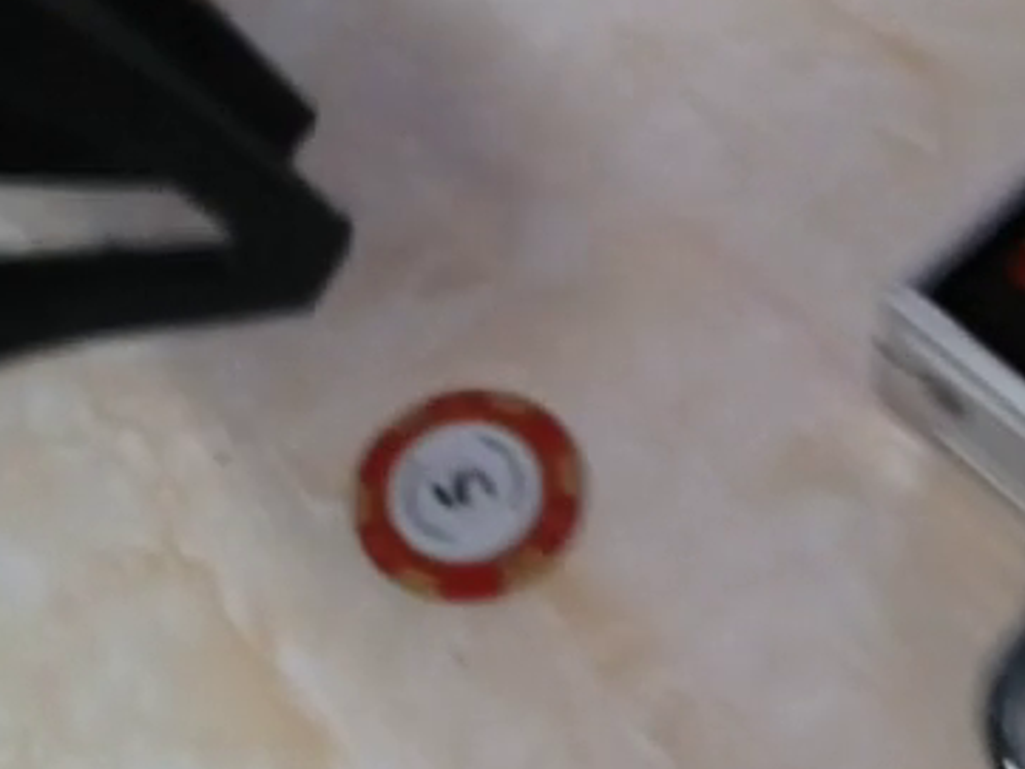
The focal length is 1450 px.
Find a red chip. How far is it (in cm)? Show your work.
Pixel: (475, 478)
Opposite edges: (359, 496), (583, 496)
Size in the image = 583 - 359 = 224 px
Physical size ≈ 4.0 cm
Distance from the camera = focal length · physical size / size in the image = 1450 · 4.0 / 224 = 25.9 cm
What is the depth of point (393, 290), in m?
0.270
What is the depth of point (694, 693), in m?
0.232
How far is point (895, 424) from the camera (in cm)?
25.3
